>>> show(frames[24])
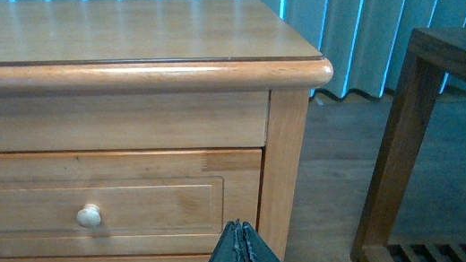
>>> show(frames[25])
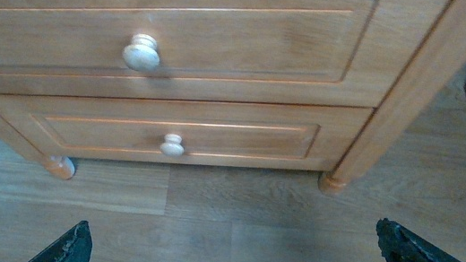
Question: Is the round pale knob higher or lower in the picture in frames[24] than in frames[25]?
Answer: Lower

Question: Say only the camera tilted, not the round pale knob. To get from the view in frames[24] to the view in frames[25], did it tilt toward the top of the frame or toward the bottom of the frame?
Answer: Toward the bottom of the frame

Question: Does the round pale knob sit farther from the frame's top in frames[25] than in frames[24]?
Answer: No

